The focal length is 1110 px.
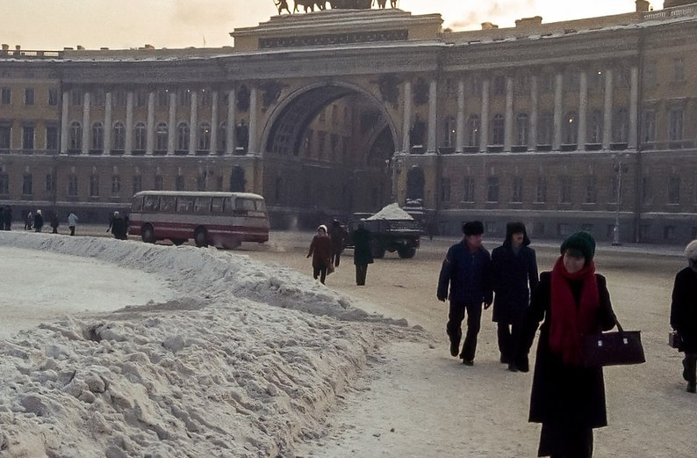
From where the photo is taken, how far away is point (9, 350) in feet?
29.7

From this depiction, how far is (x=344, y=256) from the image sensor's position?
42.6 meters

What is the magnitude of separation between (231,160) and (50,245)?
37336 mm

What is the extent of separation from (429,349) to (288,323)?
2.56 meters

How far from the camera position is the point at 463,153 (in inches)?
2865

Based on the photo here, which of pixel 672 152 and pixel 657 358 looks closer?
pixel 657 358

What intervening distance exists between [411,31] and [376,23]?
2.54 meters

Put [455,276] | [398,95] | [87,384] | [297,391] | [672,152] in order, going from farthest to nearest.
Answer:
1. [398,95]
2. [672,152]
3. [455,276]
4. [297,391]
5. [87,384]

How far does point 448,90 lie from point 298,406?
6492 centimetres

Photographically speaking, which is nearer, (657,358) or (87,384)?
(87,384)

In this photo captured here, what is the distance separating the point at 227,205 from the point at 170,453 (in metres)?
39.3

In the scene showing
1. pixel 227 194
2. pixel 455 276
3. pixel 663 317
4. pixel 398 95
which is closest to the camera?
pixel 455 276

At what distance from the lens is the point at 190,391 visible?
30.4ft

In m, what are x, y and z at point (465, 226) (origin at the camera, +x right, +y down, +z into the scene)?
(1.50, -0.03, 14.39)

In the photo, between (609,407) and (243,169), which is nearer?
(609,407)

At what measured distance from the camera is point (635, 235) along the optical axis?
2517 inches

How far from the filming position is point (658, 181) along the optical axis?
6421 cm

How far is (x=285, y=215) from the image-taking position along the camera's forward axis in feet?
261

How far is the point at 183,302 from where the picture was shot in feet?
61.2

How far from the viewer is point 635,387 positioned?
43.3ft

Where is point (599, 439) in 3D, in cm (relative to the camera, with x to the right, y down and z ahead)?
(229, 192, 1024)

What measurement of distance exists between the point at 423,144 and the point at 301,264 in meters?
40.0

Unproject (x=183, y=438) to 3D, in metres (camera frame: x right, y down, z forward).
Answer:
(-1.23, 1.56, 8.14)
